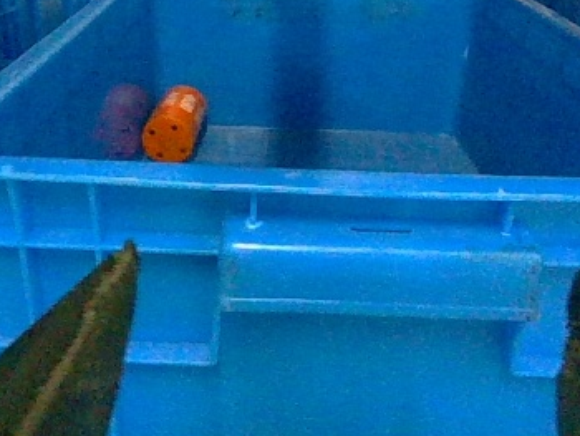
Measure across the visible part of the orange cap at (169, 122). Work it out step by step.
Real span ~ 4.3 cm
Endpoints: (151, 117), (200, 132)
Span in the image = sqrt((200 - 151)**2 + (132 - 117)**2) = 51 px
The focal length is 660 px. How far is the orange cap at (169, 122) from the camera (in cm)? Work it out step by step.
Distance from the camera = focal length * real span / span in the image = 660 * 4.3 / 51 = 55.6 cm
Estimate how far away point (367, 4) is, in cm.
60.5
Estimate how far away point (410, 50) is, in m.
0.619
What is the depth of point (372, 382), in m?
0.250
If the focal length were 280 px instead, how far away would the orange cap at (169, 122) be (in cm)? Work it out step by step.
Distance from the camera = focal length * real span / span in the image = 280 * 4.3 / 51 = 23.6 cm
